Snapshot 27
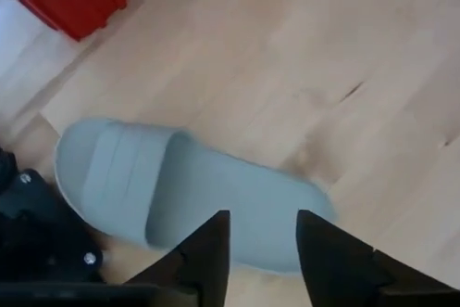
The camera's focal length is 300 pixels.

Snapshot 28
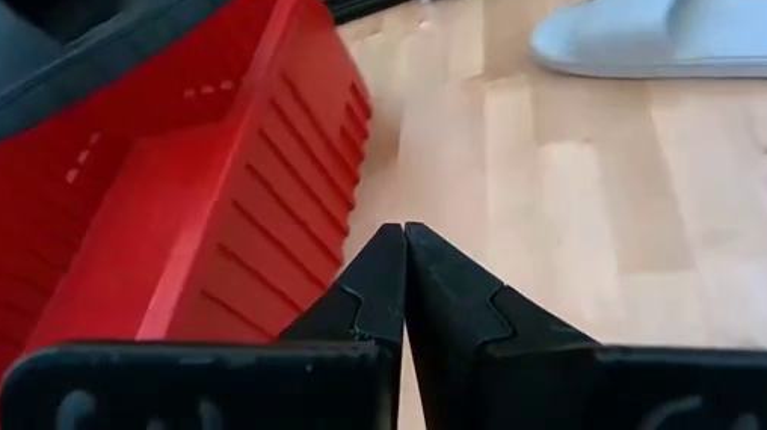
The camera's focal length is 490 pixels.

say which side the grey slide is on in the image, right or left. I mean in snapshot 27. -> left
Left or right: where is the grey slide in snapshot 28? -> right
